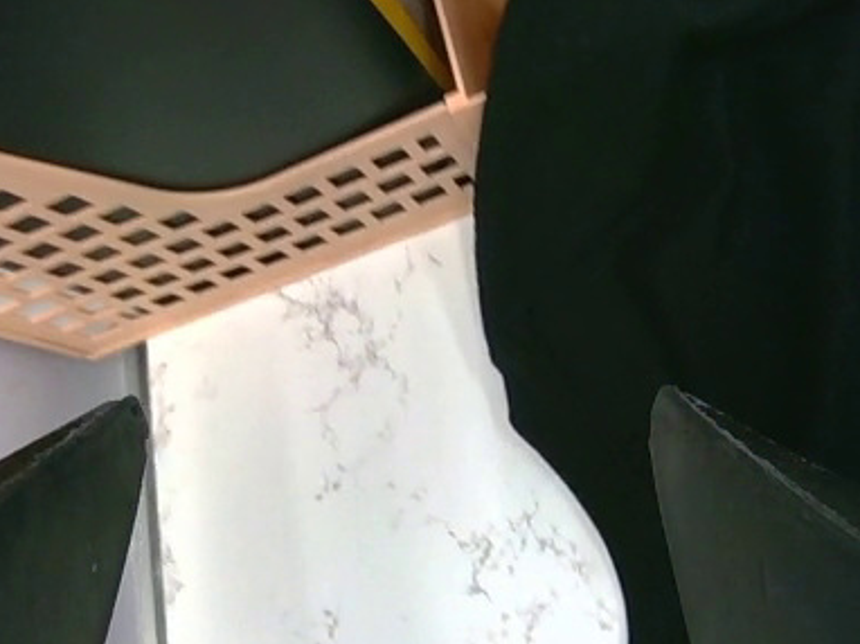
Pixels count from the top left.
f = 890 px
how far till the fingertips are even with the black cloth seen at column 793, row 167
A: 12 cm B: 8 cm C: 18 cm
C
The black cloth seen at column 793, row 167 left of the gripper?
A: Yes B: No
B
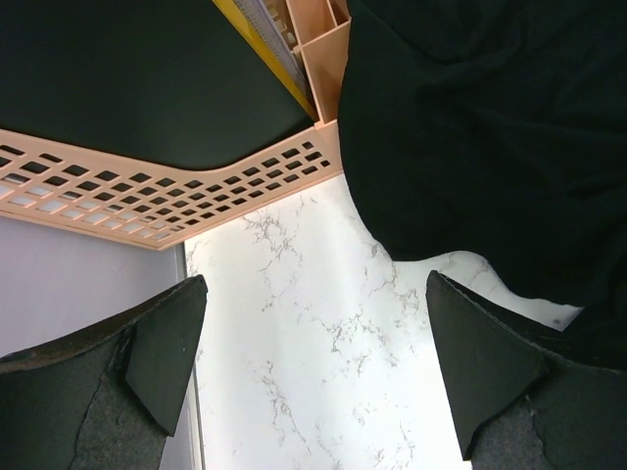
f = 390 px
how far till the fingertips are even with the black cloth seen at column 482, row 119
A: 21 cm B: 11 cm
A
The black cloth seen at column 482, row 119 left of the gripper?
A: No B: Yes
A
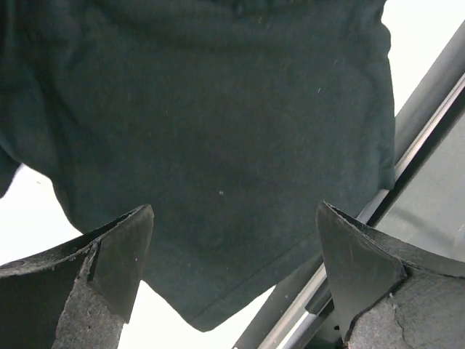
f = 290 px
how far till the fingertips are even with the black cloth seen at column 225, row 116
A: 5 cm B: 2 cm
A
